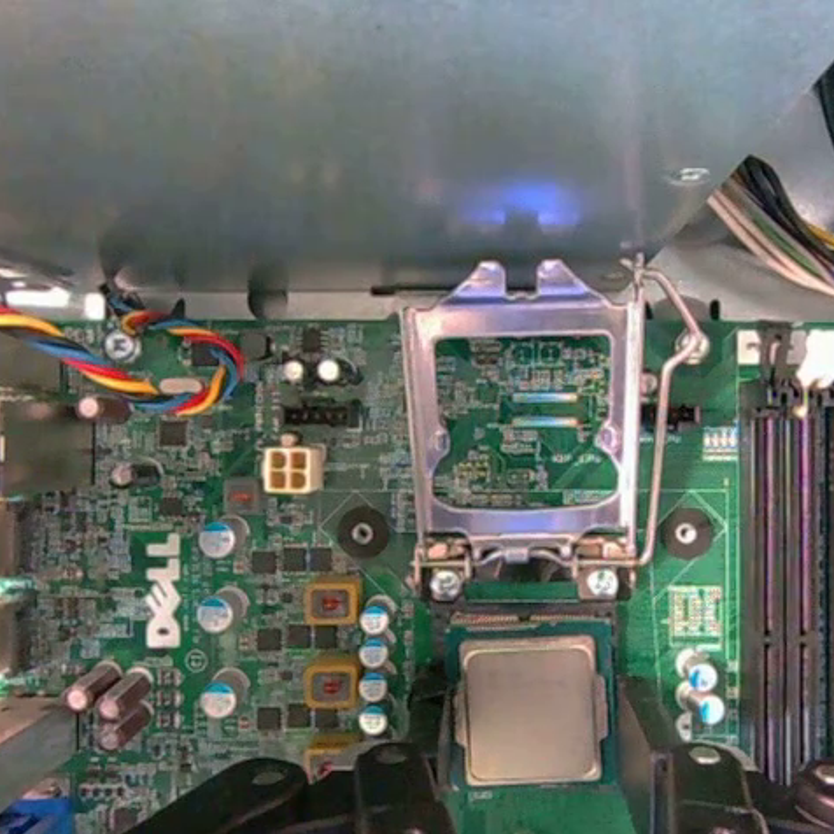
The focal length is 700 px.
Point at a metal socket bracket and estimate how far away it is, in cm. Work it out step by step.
Position in the image: (482, 307)
Opposite edges: (408, 421), (639, 410)
Size in the image = √((639 - 408)² + (421 - 410)²) = 231 px
True size ≈ 4.8 cm
Depth = focal length · true size / size in the image = 700 · 4.8 / 231 = 14.5 cm
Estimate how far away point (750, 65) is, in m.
0.067
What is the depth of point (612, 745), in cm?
15.4
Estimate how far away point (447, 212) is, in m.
0.113
